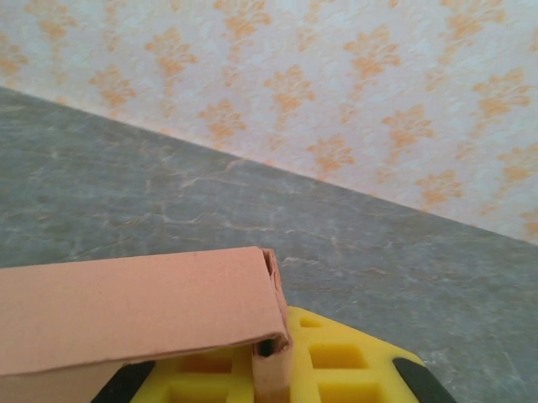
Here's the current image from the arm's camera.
Q1. How far is the box near 126,310 from my fingertips (millimetres)?
A1. 46 mm.

